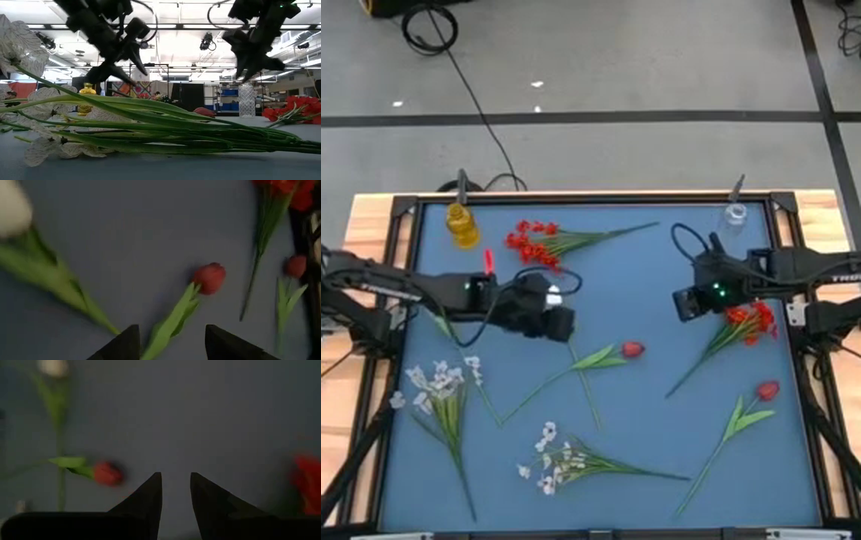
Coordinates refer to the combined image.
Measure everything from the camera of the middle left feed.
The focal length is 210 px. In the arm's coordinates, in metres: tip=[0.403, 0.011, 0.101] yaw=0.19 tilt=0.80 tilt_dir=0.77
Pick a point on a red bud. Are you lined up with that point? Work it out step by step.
Red bud: at (209, 278)
Where the gripper would land if lowered straight down: (93, 323)
Offset right in the picture ≈ 0.120 m
Offset up in the picture ≈ 0.046 m
Picture right, in the arm's axes = (cos(yaw), sin(yaw)) = (cos(0.19), sin(0.19)) = (0.982, 0.189)
Picture up, in the arm's axes = (-sin(yaw), cos(yaw)) = (-0.189, 0.982)
Move = offset right × picture right + offset up × picture up = 0.120 × (0.982, 0.189) + 0.046 × (-0.189, 0.982) = (0.109, 0.068) m
Goal = tip + move = (0.403, 0.011) + (0.109, 0.068) = (0.512, 0.079) m
Length of the move = √(0.109² + 0.068²) = 0.128 m
Lined up (within 0.02 m)? 0.128 ≥ 0.02, so no
